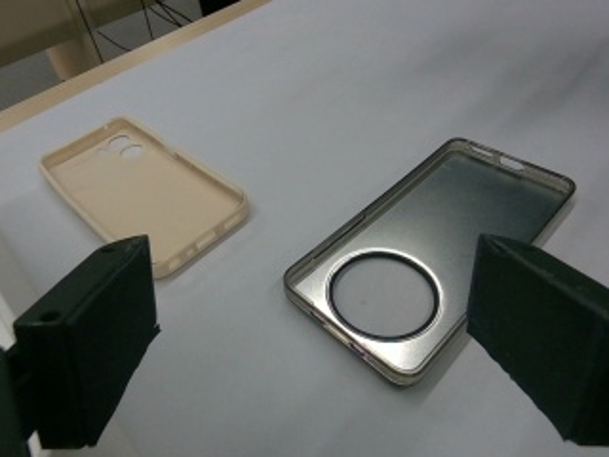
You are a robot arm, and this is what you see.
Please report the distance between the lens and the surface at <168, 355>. 0.195 m
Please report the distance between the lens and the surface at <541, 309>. 0.078 m
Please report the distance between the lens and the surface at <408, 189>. 0.268 m
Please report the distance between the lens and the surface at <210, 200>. 0.269 m
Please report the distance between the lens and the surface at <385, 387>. 0.180 m
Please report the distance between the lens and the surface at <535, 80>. 0.348 m
